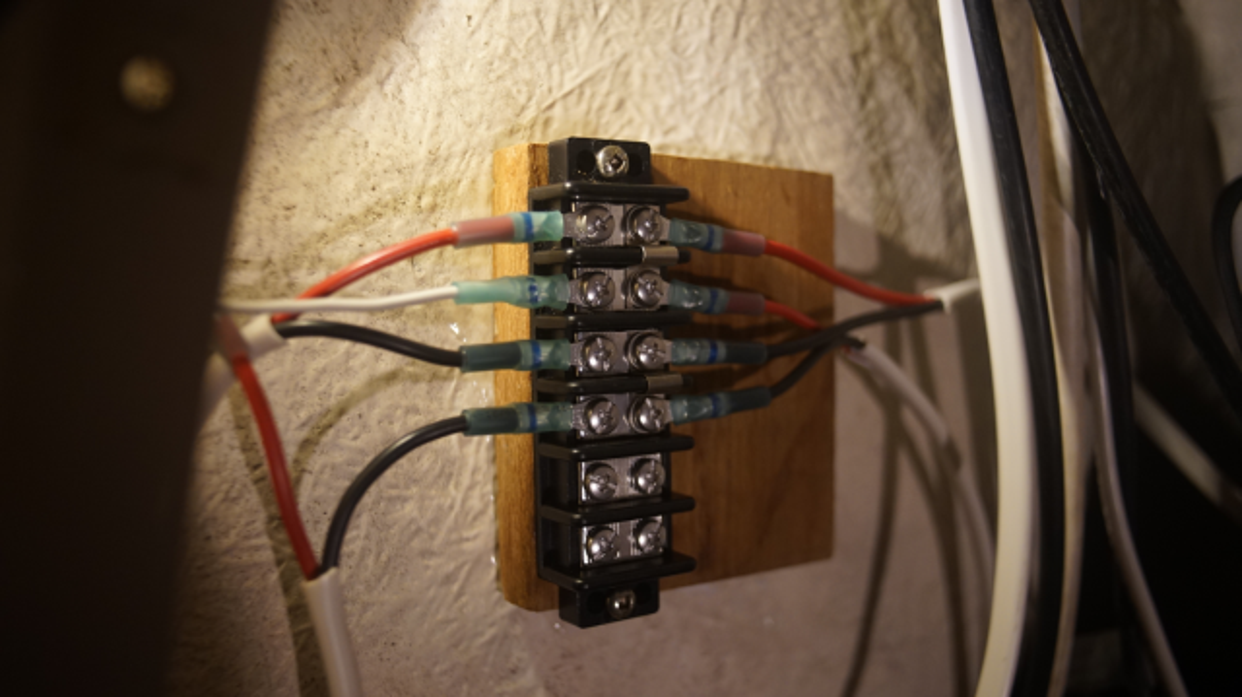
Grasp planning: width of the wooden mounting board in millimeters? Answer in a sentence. The breadth of the wooden mounting board is about 77 mm.
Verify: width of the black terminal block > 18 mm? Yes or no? Yes.
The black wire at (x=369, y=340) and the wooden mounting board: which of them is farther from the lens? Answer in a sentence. Seen from the camera, of the black wire at (x=369, y=340) and the wooden mounting board the further one is the wooden mounting board.
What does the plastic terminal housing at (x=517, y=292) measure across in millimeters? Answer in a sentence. A gripper closing on the plastic terminal housing at (x=517, y=292) needs an opening of about 5 mm.
